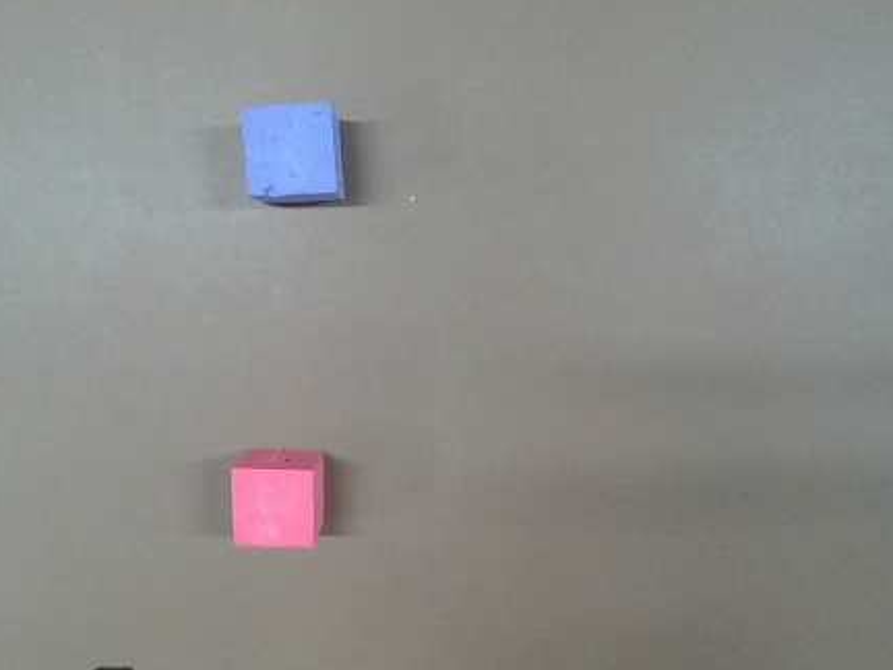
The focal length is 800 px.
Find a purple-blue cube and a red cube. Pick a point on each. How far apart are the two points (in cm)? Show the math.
Purple-blue cube: pixel (292, 151), depth: about 53.6 cm
Red cube: pixel (280, 501), depth: about 58.4 cm
Offset across the image: about 24.0 cm
Depth offset = 58.4 - 53.6 = 4.8 cm
Distance = sqrt(offset across the image^2 + depth offset^2) = sqrt(24.0^2 + 4.8^2) = 24.5 cm
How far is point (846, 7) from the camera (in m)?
0.577
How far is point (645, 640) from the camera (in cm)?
66.4
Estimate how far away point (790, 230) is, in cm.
60.6
